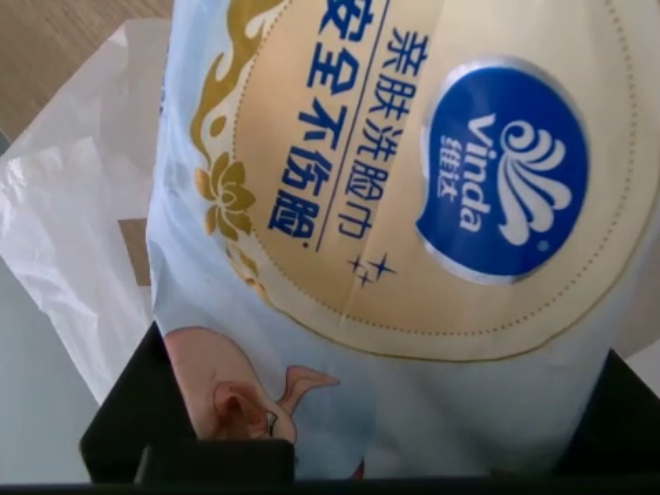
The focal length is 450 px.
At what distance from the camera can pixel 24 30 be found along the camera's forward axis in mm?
243

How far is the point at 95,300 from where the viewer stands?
0.138 metres

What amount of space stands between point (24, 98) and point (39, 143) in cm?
13.2

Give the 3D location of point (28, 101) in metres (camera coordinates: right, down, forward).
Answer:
(-0.168, -0.082, 0.242)

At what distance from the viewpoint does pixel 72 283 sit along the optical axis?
13.7 centimetres

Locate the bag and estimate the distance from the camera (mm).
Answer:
(65,235), 139 mm

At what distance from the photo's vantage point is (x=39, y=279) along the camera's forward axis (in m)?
0.138

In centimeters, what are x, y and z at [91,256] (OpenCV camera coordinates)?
(-7.5, 0.3, 13.9)

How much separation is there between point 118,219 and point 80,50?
14.9 centimetres

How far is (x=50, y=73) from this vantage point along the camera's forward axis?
0.781 feet

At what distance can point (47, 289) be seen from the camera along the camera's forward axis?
0.453 feet

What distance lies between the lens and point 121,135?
0.147 meters

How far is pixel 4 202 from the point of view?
140 mm
